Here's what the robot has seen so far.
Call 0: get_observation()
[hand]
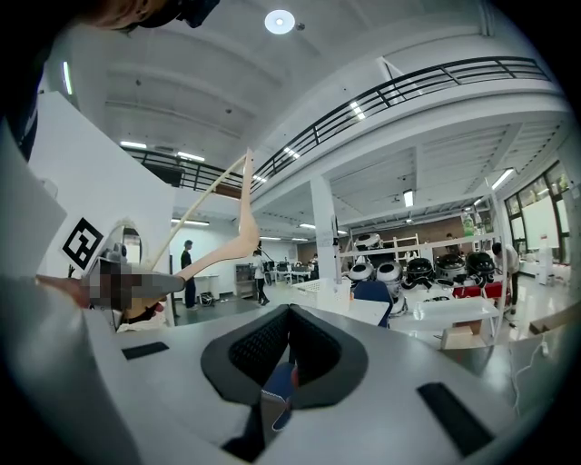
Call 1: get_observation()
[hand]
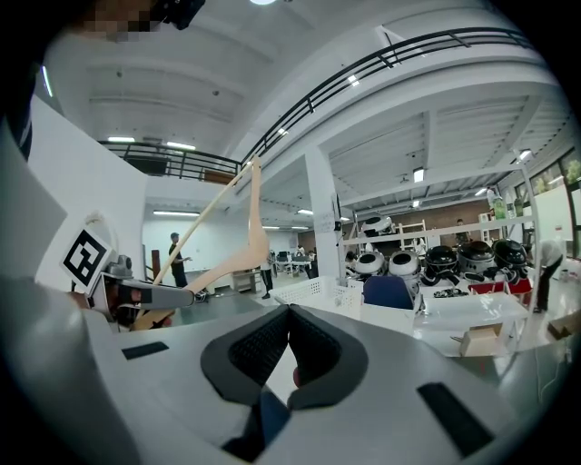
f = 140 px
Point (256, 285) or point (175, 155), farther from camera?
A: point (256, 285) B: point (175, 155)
A
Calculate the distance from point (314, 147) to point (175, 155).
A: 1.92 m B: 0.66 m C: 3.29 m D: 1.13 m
C
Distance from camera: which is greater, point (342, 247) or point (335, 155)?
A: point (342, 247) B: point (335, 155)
B
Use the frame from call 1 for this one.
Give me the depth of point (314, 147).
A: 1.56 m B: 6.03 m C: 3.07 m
A
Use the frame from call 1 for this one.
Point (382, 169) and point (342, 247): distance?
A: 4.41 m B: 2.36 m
B
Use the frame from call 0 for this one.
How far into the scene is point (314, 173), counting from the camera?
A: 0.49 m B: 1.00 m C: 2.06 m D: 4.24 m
C
